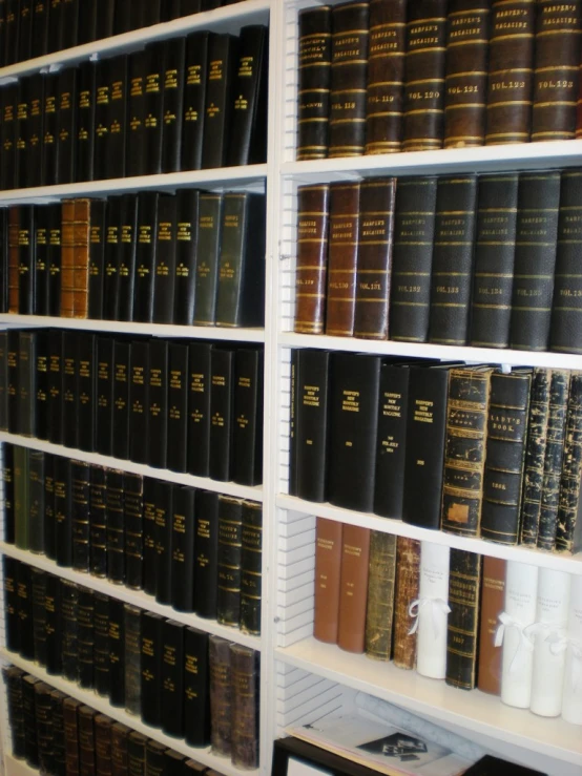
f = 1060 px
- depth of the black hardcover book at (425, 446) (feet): 5
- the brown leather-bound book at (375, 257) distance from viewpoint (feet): 5
